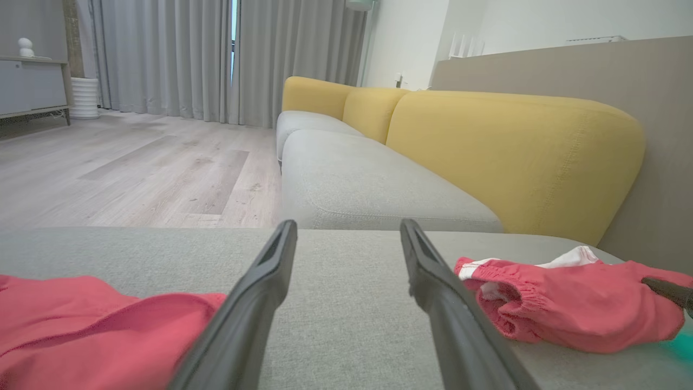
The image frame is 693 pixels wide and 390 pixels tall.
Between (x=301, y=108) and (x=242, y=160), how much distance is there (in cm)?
97.2

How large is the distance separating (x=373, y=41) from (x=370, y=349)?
3.26 m

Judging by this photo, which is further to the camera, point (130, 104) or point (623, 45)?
point (130, 104)

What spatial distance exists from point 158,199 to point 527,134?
4.702ft

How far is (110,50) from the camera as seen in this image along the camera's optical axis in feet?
8.66

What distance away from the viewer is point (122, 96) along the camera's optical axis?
2.82m

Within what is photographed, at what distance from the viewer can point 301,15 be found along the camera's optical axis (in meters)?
2.97

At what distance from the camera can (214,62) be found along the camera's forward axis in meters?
2.94

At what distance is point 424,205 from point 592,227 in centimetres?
50.4

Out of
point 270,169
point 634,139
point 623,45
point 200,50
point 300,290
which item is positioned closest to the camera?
point 300,290

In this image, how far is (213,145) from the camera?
2182mm

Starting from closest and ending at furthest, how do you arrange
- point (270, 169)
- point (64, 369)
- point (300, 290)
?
point (64, 369) → point (300, 290) → point (270, 169)

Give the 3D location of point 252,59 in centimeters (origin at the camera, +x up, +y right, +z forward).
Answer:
(171.7, -109.2, 303.5)

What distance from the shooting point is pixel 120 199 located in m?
1.11

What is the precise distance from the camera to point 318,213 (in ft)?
1.94

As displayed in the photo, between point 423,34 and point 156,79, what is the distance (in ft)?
9.37

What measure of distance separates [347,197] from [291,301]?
0.40 metres

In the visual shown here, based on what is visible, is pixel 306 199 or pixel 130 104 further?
pixel 130 104

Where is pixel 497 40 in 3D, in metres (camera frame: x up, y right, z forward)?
(1.005, 0.913, 1.559)

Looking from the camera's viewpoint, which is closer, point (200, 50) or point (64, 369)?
point (64, 369)

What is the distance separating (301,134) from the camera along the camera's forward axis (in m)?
1.35

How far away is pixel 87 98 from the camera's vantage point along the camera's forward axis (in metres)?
2.20

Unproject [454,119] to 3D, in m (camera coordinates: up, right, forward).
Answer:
(0.342, 0.424, 1.035)
